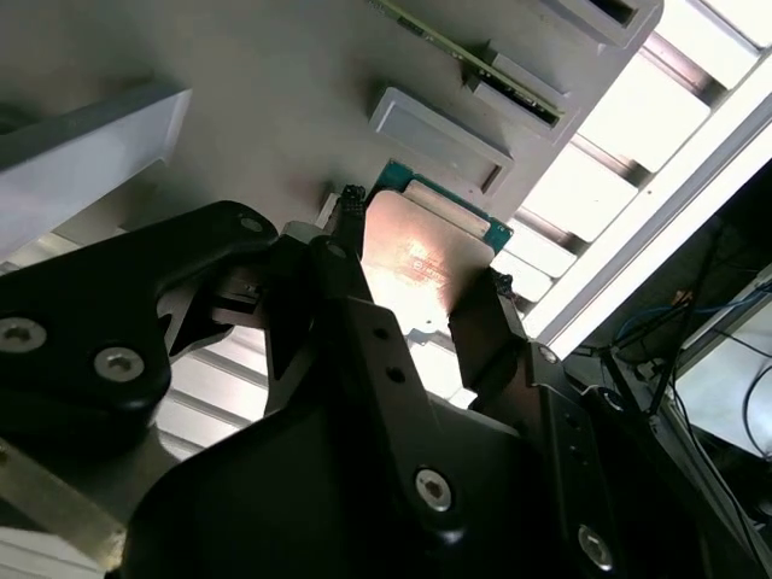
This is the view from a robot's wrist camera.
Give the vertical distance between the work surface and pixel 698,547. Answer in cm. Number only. 15.9
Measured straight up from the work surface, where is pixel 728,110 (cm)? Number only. 0.0
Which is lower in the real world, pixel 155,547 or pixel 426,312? pixel 426,312
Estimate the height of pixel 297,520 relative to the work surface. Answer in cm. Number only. 16.7
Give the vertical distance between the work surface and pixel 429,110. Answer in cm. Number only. 1.5
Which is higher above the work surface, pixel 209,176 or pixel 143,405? pixel 143,405
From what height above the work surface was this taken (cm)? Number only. 19.9
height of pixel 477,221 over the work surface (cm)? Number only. 7.0
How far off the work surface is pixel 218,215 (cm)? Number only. 10.5
